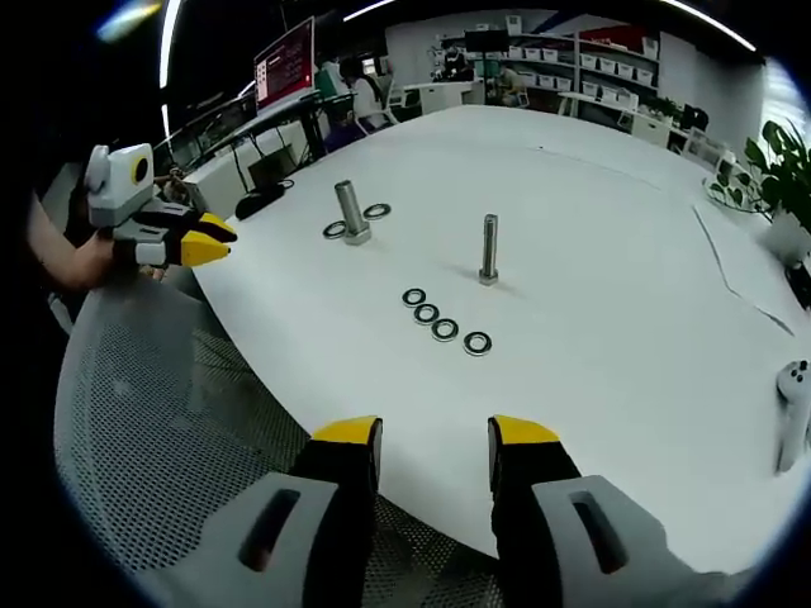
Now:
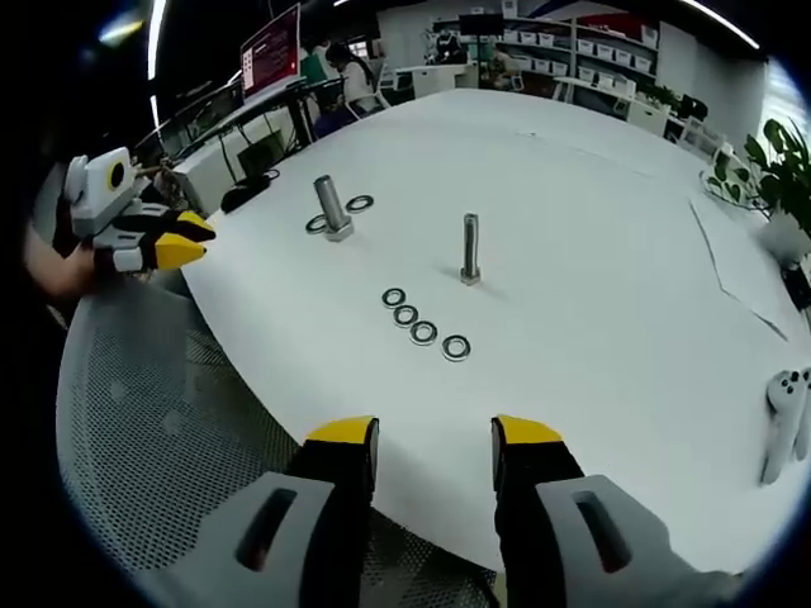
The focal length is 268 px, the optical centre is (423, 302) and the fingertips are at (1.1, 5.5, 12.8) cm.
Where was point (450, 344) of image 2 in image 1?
[472, 340]
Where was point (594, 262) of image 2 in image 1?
[606, 265]
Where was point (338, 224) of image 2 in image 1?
[357, 229]
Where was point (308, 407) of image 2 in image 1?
[322, 402]
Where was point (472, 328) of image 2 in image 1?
[491, 325]
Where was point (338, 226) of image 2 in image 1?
[357, 230]
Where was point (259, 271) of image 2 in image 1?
[276, 274]
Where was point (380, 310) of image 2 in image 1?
[400, 309]
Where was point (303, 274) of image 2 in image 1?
[321, 276]
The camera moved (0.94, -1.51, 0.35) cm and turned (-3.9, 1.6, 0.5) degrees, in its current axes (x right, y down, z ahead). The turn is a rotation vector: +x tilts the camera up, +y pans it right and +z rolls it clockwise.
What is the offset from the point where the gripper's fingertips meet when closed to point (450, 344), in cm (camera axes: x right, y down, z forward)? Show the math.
Same point in image 1: (472, 340)
Lens distortion: small
With the camera's turn undone = (472, 340) rotated by (3.9, -1.6, -0.5) degrees = (464, 321)
Disparity in y = 321 - 344 = -23 px
Pixels from centre = 321 - 302 = 19 px
Depth = (focal length * move down - pixels from centre * move ahead) / disparity = (268 * (-1.51) - 19 * 0.35) / (-23) = (-404.68 - 6.65) / (-23) = -411.33 / (-23) = 17.9 cm
Right of the camera = (x - centre x) * depth / focal length = (450 - 423) * 17.9 / 268 = 1.8 cm
Down from the camera = (y - centre y) * depth / focal length = (344 - 302) * 17.9 / 268 = 2.8 cm
From the fingertips = (right, down, depth) - fingertips = (1.8, 2.8, 17.9) - (1.1, 5.5, 12.8) = (0.7, -2.7, 5.1) cm
Between the fingers? no
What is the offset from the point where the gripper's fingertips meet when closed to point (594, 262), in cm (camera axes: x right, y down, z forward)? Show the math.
Same point in image 1: (606, 265)
Lens distortion: too large to triangulate
Depth by eye ≈ 21.3 cm
Right of the camera ≈ 16.2 cm
Down from the camera ≈ -3.8 cm
From the fingertips = (right, down, depth) - fingertips = (16.2, -3.8, 21.3) - (1.1, 5.5, 12.8) = (15.1, -9.3, 8.5) cm
Between the fingers? no
